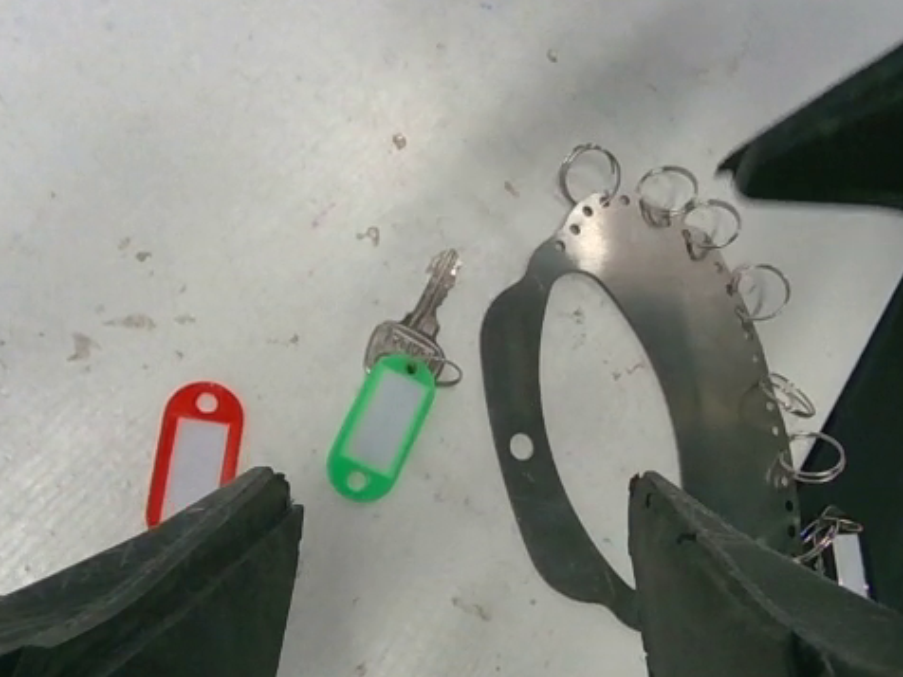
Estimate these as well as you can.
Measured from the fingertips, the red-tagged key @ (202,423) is 0.118 meters away.
